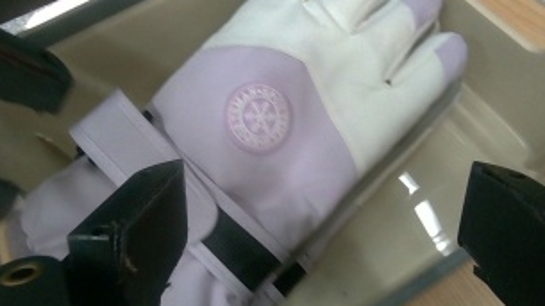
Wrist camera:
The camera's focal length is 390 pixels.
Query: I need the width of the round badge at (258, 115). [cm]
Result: ~2.7 centimeters
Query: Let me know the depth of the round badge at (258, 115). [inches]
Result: ~6.4 inches
